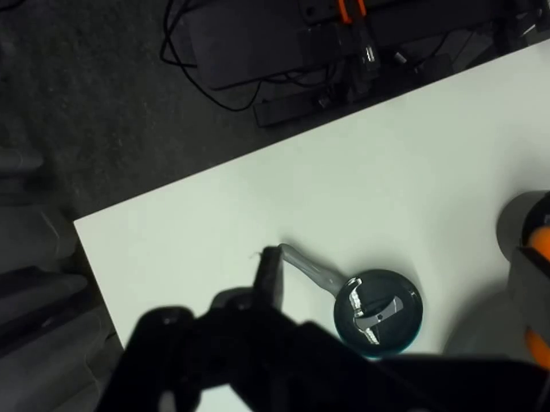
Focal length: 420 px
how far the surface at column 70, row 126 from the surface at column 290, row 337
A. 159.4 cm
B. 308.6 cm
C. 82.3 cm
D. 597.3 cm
A
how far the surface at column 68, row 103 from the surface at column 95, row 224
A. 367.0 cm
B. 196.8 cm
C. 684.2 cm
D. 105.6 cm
D
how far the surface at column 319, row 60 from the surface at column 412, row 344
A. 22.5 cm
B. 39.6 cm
B
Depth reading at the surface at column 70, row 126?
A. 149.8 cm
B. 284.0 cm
A
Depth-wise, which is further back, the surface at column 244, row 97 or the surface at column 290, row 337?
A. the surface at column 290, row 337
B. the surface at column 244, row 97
B
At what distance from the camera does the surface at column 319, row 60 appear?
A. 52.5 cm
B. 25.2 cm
A
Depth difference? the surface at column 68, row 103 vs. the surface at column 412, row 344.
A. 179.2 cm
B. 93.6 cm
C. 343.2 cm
B
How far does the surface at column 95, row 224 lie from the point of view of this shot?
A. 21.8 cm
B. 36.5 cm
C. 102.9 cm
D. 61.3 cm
D
